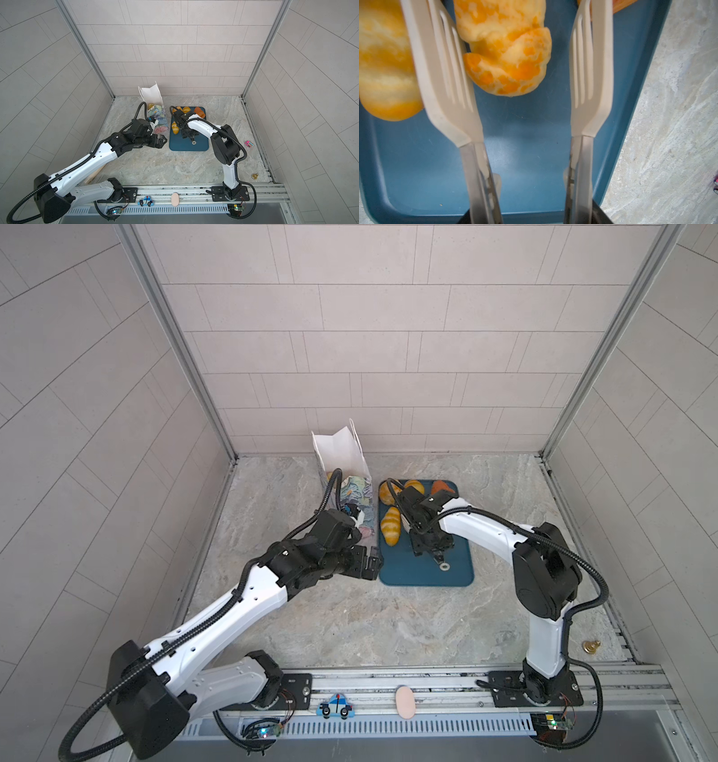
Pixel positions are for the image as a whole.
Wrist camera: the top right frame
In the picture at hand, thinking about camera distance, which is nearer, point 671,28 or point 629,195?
point 671,28

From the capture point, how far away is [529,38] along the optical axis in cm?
7.7

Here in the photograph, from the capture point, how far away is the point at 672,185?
0.220 metres

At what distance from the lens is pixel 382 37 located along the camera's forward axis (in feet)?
0.240

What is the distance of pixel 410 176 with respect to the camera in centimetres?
13.1

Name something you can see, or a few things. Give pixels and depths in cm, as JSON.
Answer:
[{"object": "blue tray", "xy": [524, 155], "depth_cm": 14.7}, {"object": "croissant", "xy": [506, 50], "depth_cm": 7.7}]

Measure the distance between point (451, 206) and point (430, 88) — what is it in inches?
6.05

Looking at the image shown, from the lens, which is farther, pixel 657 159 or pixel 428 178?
pixel 657 159

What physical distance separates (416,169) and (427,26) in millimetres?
133

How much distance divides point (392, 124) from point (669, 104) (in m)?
0.323

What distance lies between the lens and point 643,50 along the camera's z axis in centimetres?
13.8

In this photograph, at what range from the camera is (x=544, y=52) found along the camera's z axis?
8.2 cm

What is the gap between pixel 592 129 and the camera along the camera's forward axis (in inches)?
2.68

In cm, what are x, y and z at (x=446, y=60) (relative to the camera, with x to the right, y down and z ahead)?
(-4.4, -2.9, 6.5)

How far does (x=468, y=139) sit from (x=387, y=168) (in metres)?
0.131

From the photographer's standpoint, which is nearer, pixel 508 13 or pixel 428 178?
pixel 508 13

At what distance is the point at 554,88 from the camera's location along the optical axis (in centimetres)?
13.2

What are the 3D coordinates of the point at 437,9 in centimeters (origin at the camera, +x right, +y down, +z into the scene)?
(-4.9, -5.4, 6.5)
